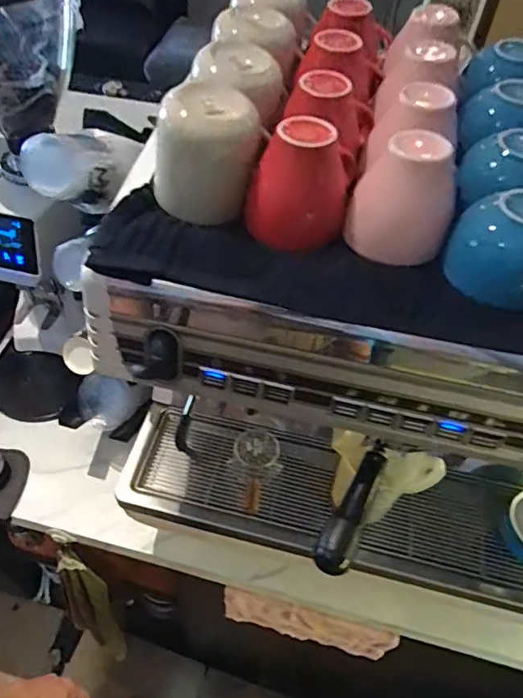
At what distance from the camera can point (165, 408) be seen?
74.9cm

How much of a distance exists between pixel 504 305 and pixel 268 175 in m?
0.213

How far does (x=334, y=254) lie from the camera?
0.446 m

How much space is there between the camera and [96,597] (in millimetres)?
939

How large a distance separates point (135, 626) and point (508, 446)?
1177mm

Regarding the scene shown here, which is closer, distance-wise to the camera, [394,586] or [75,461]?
[394,586]

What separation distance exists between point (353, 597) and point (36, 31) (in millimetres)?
853

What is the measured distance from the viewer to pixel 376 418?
0.468 m

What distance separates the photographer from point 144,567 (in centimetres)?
108.5

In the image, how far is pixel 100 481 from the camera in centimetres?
85.1

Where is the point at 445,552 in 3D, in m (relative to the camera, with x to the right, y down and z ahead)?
(0.234, 0.261, 0.653)

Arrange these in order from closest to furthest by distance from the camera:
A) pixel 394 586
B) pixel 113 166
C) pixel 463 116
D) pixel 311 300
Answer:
pixel 311 300, pixel 463 116, pixel 113 166, pixel 394 586

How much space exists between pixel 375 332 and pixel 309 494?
335 mm

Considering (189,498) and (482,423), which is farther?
(189,498)

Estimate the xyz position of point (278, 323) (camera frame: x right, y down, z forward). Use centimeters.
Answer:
(1.3, -1.9, 43.6)

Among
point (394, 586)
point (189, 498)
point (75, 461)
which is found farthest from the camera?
point (75, 461)

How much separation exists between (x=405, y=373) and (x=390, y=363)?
0.015 meters

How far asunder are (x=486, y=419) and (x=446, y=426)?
3.1 cm

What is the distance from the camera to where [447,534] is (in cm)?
66.8

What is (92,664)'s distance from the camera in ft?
4.061

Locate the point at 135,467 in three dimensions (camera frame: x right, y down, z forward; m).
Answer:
(-0.172, 0.163, 0.686)

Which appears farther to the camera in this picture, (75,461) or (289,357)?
(75,461)

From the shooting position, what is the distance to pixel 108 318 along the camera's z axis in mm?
464
